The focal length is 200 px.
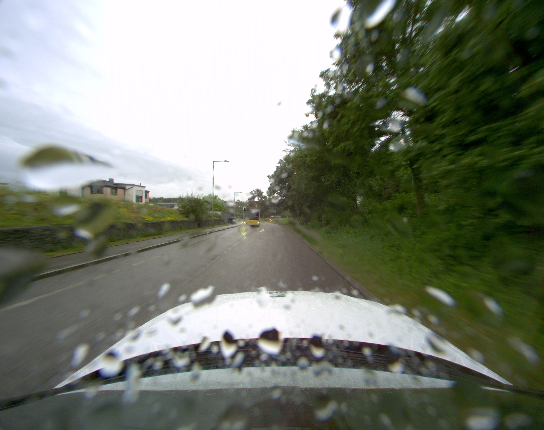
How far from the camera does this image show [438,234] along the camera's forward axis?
5150 mm

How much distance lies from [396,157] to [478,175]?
186 cm

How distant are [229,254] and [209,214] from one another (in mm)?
22174

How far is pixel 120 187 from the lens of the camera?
32.4 metres

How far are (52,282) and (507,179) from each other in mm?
9222

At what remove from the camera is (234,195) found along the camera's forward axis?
178 ft

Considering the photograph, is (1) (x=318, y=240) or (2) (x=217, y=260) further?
(1) (x=318, y=240)

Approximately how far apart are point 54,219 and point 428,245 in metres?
13.3

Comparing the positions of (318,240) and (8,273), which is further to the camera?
(318,240)

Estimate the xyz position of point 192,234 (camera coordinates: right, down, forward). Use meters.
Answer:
(-6.38, 1.57, 15.58)

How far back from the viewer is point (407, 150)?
5044 mm

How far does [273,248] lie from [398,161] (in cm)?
601

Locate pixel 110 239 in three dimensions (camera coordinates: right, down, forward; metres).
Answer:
(-8.25, 1.24, 10.13)

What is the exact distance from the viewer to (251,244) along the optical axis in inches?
425

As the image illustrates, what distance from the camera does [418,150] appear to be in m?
4.90

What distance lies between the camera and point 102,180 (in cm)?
3405

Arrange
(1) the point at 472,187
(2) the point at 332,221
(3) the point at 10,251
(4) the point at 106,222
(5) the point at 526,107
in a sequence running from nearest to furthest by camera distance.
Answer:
(5) the point at 526,107, (1) the point at 472,187, (3) the point at 10,251, (4) the point at 106,222, (2) the point at 332,221

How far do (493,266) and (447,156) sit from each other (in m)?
2.28

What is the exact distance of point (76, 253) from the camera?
7.68 m

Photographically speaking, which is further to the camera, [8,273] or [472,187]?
[8,273]

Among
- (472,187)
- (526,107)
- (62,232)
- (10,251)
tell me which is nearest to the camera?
(526,107)

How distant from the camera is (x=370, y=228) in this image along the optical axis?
37.2 feet

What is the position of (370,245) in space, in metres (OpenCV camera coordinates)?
(3.22, 1.08, 6.93)
